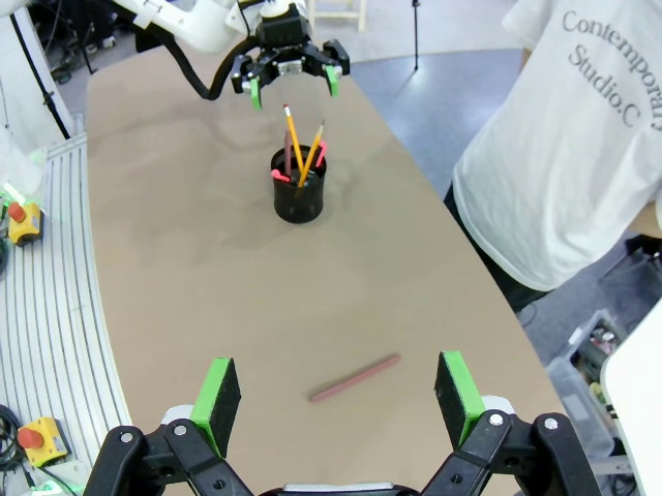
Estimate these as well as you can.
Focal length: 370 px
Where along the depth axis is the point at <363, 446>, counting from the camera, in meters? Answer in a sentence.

The point at <363, 446> sits 0.461 m from the camera.

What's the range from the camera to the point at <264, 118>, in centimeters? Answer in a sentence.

Looking through the camera, the point at <264, 118> is about 71.0 cm away.

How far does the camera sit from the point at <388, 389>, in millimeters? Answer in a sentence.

The range from the camera to the point at <388, 389> is 499 mm.

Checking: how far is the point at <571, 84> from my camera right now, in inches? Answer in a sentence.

Looking through the camera, the point at <571, 84> is about 17.1 in away.

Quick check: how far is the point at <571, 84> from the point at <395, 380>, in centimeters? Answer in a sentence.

Measured in 3D, the distance from the point at <571, 84> to the point at <395, 380> is 51.3 cm.

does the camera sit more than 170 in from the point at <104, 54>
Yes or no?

no

